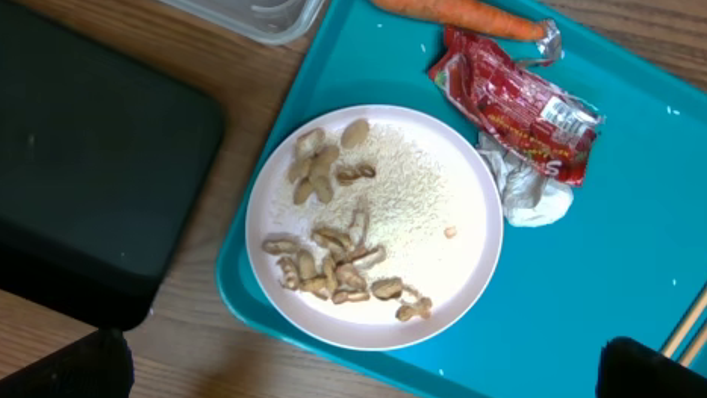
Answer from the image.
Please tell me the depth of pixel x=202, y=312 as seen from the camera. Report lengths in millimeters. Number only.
395
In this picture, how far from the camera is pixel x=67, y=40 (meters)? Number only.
0.341
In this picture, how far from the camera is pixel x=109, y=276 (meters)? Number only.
0.383
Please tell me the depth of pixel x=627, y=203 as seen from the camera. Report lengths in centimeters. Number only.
37.6
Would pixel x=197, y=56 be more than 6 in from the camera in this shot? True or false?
True.
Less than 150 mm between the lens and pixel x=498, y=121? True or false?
False.
